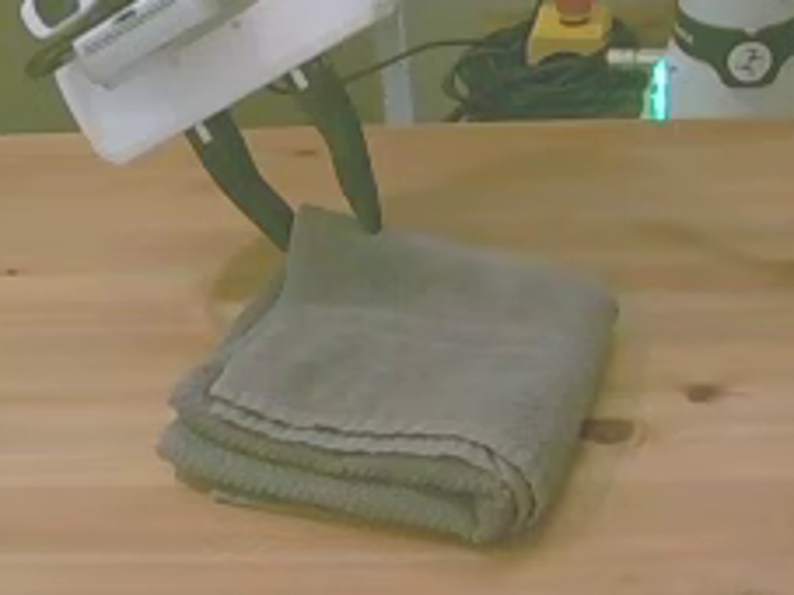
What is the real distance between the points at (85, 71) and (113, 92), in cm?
1.9
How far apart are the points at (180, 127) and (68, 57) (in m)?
0.07
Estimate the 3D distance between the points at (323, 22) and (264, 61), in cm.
4.2
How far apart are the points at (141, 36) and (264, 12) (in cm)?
7.8
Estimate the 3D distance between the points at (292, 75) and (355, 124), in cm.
4.4
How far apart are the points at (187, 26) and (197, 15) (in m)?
0.009
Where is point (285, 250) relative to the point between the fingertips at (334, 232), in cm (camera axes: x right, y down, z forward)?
-2.8, 1.0, 0.2
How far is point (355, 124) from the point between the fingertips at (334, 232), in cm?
6.6
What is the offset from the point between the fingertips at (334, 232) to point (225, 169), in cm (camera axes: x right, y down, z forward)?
-6.0, -3.6, -0.9
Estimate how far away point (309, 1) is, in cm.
72.2
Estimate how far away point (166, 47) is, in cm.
75.6
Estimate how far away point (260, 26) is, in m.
0.73
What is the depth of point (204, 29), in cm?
74.4
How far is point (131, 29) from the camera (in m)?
0.75
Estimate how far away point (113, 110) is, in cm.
77.5
